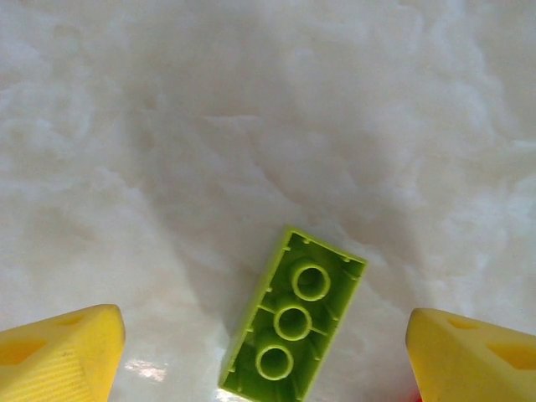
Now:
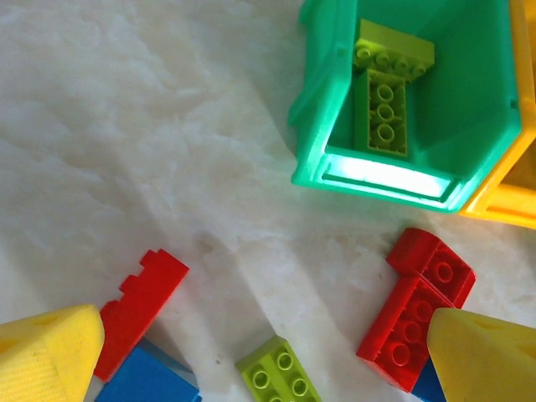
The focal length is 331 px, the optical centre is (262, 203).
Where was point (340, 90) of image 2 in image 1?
out of view
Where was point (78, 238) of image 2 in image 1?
[344, 339]
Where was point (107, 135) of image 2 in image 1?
[405, 199]
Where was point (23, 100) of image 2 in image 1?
[306, 130]
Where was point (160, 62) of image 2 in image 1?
[499, 89]
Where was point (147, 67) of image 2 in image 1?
[479, 95]
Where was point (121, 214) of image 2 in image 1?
[401, 318]
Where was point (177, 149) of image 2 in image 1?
[493, 236]
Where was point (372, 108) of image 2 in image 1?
out of view
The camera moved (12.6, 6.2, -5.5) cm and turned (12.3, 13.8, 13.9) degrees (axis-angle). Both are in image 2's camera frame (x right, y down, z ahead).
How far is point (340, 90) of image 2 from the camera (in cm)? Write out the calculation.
Match in image 1: out of view, so can't triangulate
Depth by eye ≈ 16.7 cm
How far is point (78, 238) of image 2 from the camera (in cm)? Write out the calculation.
Match in image 1: (344, 339)
Lens distortion: small
With the camera's turn undone = (344, 339) rotated by (-12.3, -13.8, -13.9) degrees = (309, 406)
Parallax in x = 309 − 78 = 231 px
Pixels from centre = 309 − 262 = 47 px
Depth = (focal length × move right − pixels from centre × move ahead) / parallax = (331 × 12.6 − 47 × (-5.5)) / 231 = (4170.6 − (-258.5)) / 231 = 4429.1 / 231 = 19.2 cm
